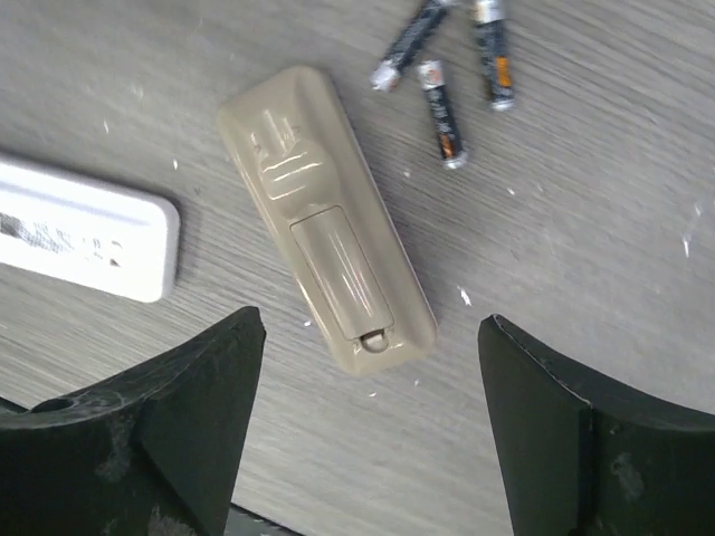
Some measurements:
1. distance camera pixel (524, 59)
18.5 cm
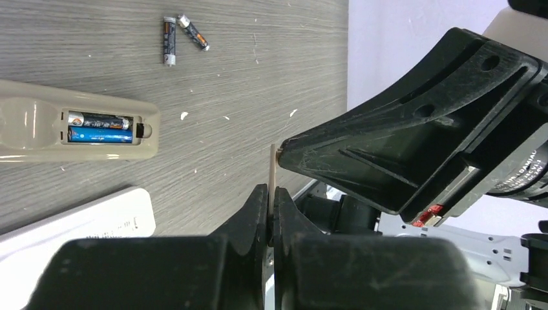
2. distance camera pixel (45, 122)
17.1 cm
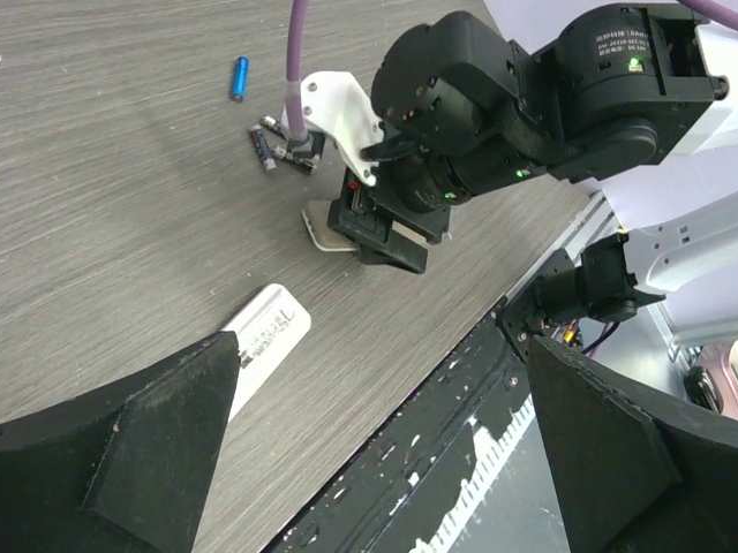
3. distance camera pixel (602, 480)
9.4 cm
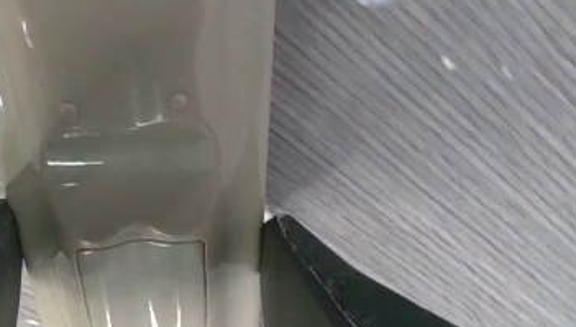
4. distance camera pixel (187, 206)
13.1 cm
